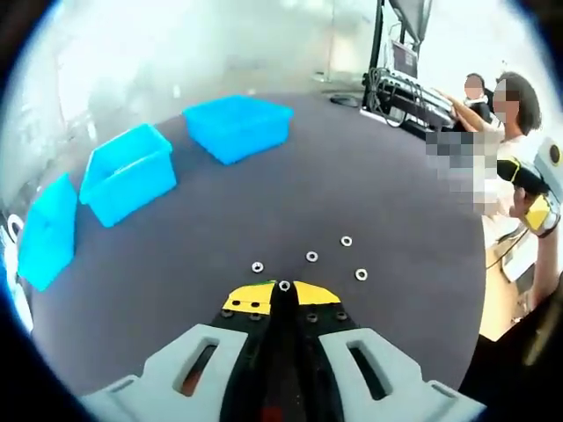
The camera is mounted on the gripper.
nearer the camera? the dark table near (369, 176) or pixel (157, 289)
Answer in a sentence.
Of the dark table near (369, 176) and pixel (157, 289), the one in front from the camera's view is pixel (157, 289).

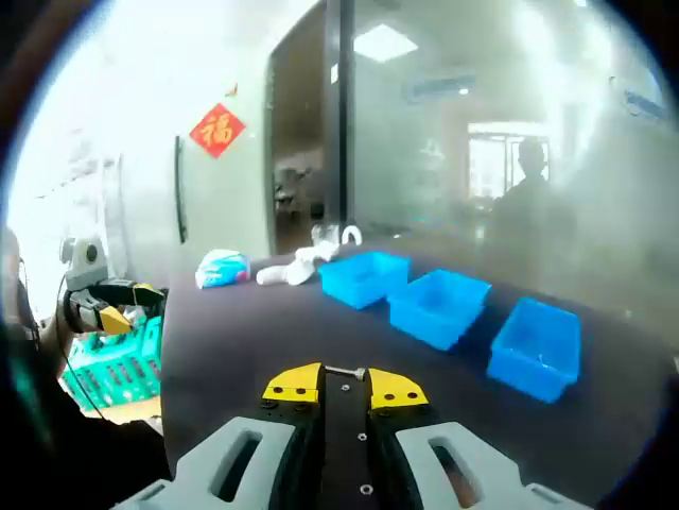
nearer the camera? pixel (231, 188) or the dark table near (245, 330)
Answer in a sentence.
Of pixel (231, 188) and the dark table near (245, 330), the one in front from the camera's view is the dark table near (245, 330).

